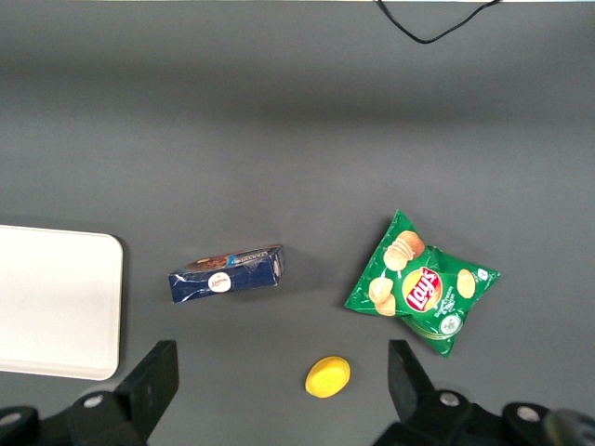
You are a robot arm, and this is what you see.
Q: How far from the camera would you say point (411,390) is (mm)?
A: The camera is 111 mm from point (411,390).
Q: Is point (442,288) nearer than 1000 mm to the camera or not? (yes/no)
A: yes
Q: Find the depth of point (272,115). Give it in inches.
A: 22.8 in, roughly.
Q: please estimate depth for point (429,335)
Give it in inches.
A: 22.5 in.
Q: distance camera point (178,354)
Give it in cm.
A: I'd estimate 63.6 cm.
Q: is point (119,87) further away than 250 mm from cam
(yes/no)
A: yes
